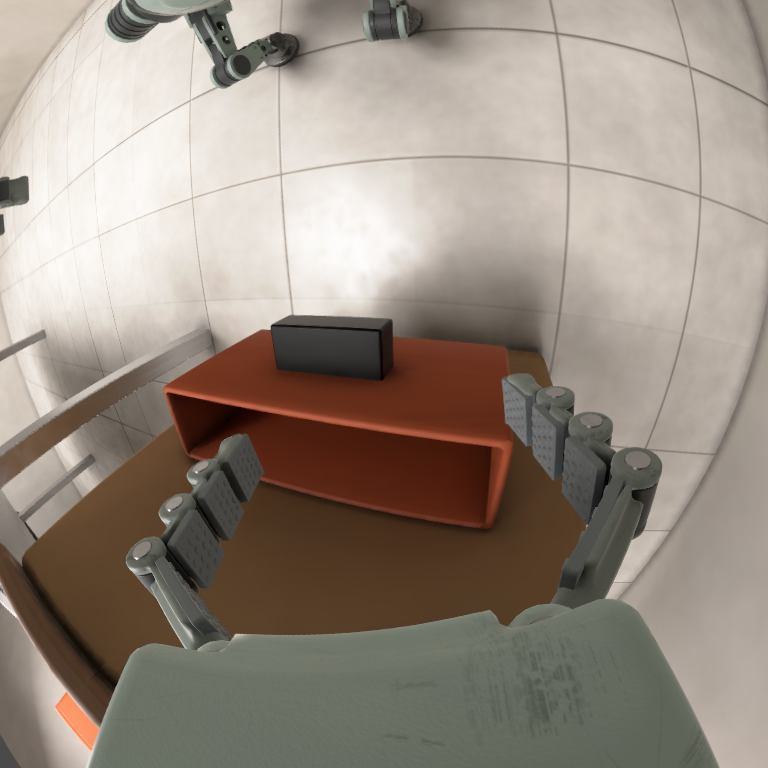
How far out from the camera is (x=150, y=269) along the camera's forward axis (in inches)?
34.48

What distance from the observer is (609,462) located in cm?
7.9

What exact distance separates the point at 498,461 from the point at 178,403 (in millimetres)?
344

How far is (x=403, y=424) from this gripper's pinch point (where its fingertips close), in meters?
0.106

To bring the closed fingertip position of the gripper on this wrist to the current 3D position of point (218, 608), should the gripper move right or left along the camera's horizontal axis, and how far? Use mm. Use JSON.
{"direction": "left", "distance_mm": 124}

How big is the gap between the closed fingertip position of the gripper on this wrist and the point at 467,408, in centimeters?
14.0

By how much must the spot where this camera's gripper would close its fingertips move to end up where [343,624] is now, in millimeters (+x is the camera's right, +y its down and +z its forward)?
(-25, 151, 50)

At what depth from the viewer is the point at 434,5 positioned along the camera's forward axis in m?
0.372

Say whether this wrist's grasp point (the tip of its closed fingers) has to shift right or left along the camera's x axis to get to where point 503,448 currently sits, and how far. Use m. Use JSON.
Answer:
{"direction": "right", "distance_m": 0.089}

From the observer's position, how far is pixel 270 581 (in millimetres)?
229

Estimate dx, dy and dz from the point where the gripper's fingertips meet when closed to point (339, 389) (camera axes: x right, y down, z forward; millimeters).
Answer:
(-37, -15, 158)

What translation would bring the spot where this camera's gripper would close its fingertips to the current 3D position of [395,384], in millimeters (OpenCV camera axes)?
(14, -19, 163)

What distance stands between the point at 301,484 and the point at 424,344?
21.3 cm

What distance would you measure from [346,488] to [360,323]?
0.522 feet

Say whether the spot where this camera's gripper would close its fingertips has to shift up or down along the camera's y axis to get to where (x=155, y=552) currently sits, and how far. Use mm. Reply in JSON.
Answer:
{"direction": "down", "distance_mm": 30}

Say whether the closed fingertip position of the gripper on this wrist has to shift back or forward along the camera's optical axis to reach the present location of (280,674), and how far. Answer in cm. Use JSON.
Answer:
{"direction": "back", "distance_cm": 11.6}

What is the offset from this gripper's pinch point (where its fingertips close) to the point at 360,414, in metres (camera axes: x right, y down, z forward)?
(-0.015, 0.004, 0.118)

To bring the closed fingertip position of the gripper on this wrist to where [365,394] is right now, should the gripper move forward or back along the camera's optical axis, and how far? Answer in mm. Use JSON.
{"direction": "forward", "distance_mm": 148}

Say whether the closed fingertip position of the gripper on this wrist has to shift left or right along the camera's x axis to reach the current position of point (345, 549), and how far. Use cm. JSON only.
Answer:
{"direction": "left", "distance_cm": 2.9}

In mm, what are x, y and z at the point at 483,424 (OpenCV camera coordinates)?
(75, 30, 248)
